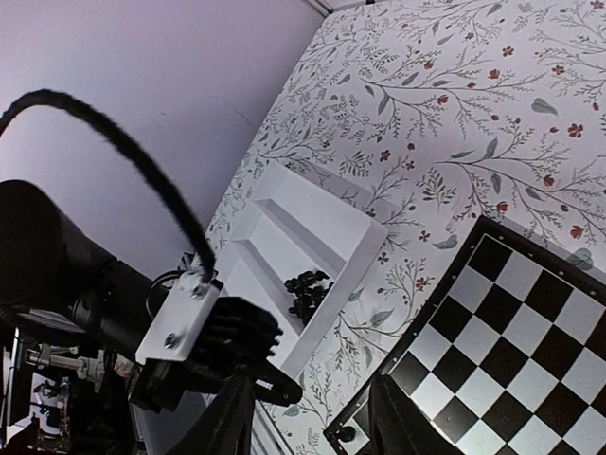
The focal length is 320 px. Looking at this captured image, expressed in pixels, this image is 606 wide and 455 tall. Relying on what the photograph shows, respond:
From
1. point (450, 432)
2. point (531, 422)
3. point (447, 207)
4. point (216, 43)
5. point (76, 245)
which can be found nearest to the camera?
point (76, 245)

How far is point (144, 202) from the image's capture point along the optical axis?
697mm

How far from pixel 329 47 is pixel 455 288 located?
0.558 m

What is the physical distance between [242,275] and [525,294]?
44.0cm

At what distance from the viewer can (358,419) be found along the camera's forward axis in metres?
0.282

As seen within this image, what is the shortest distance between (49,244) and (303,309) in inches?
12.52

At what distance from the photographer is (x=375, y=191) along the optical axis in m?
0.393

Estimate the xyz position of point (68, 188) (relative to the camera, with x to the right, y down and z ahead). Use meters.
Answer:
(-0.528, -0.083, 0.588)

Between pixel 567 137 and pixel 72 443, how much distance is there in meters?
3.859

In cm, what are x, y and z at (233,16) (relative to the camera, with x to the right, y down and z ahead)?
(-16.3, -47.8, 62.4)

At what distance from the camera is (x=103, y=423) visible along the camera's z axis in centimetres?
259.3

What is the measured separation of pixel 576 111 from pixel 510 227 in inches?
5.46

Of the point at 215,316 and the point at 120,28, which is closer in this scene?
the point at 215,316

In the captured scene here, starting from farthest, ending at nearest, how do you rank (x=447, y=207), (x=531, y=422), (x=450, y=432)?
(x=447, y=207) → (x=450, y=432) → (x=531, y=422)

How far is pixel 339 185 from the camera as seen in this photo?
1.465ft

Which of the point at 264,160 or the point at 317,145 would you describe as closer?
the point at 317,145

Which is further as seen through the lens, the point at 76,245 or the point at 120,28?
the point at 120,28

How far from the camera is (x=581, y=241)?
198mm

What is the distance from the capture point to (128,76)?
1.864 ft

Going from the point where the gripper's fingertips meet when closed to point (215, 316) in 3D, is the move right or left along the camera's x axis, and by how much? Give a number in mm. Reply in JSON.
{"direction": "left", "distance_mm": 38}

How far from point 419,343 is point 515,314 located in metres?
0.092

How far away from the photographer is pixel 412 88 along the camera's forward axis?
400 mm

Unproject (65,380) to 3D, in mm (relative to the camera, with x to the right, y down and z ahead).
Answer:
(-2595, 1685, 2569)

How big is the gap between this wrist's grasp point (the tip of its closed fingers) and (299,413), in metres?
0.321

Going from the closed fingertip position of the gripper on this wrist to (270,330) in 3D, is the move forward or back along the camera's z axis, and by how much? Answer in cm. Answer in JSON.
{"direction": "forward", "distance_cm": 3.4}

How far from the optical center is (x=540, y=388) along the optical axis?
0.176 meters

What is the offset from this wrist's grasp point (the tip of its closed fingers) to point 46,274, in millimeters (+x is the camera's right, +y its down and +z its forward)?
(-109, -32, 11)
